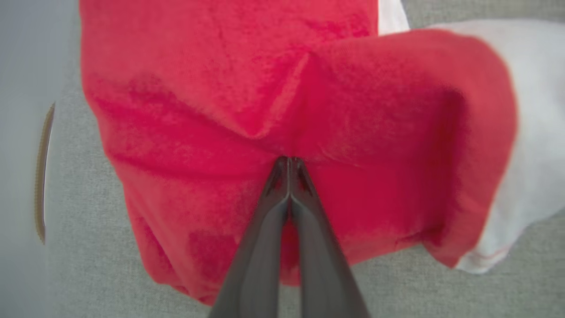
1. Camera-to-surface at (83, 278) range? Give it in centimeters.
13.3
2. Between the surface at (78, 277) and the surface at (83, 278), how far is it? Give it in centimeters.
0.5
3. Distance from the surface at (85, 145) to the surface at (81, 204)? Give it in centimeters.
4.0
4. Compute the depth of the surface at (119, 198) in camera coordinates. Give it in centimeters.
13.2
